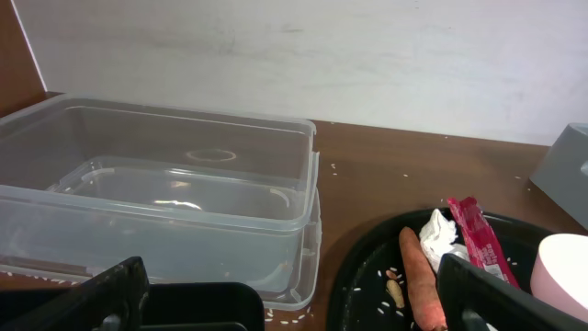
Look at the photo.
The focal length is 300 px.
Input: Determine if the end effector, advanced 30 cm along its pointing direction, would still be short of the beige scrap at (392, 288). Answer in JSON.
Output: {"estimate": false}
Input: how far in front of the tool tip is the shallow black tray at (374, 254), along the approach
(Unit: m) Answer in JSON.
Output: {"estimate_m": 0.177}
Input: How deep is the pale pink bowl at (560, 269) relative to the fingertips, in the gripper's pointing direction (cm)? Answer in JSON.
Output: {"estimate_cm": 13.2}
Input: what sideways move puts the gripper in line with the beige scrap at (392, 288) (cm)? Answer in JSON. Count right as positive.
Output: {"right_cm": 9.4}
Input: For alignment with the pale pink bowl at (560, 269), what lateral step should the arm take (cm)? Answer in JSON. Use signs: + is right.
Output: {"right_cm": 24.5}
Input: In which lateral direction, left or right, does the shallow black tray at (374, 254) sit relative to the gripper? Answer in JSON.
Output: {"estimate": "right"}
